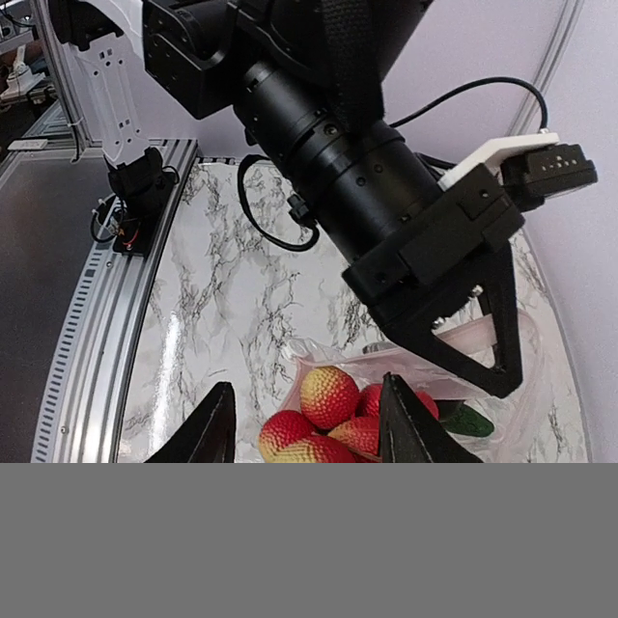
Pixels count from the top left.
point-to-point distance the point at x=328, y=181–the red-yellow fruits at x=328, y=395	12cm.
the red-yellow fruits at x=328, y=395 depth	18cm.
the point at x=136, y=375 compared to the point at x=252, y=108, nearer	The point at x=252, y=108.
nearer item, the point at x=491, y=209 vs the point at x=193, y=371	The point at x=491, y=209.
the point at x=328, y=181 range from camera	14cm.
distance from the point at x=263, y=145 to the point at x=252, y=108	2cm.
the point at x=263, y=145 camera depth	16cm.
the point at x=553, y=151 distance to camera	13cm.
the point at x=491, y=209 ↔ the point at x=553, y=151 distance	7cm.
